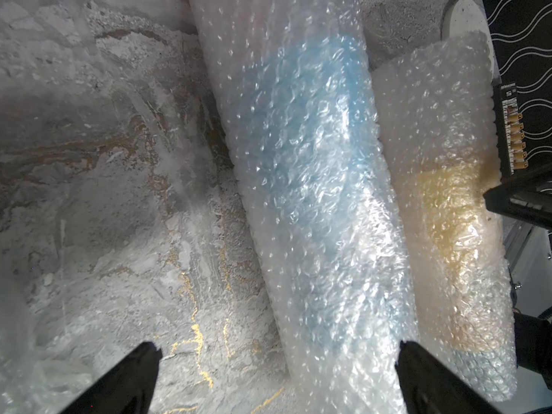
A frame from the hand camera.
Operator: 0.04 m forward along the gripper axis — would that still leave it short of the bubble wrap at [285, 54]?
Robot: yes
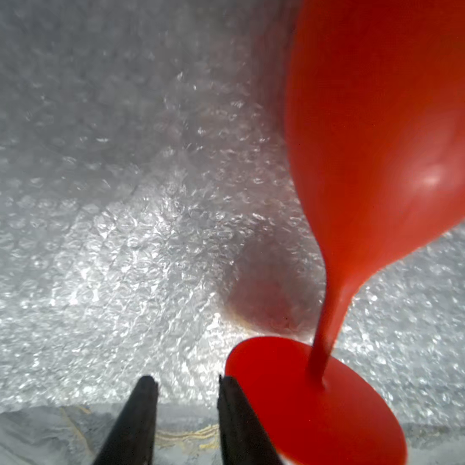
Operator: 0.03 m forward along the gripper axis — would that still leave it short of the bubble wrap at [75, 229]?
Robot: yes
